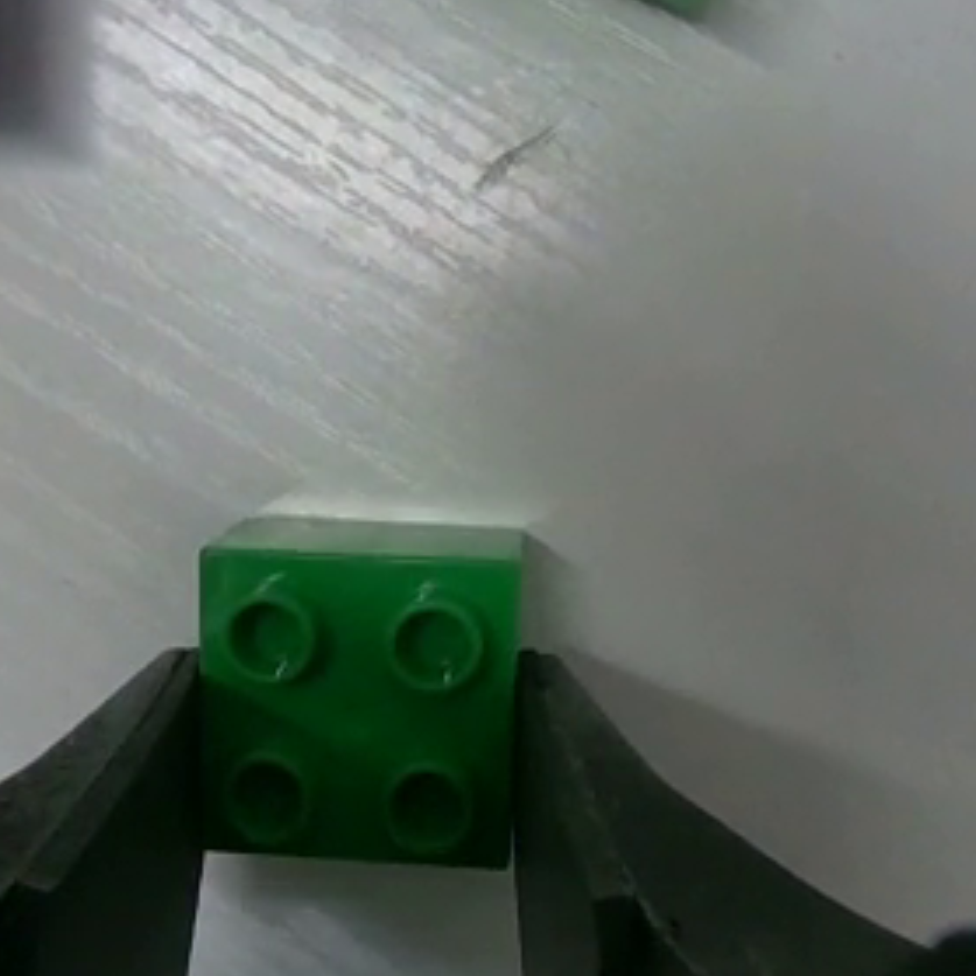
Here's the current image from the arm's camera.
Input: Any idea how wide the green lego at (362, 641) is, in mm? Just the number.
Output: 31
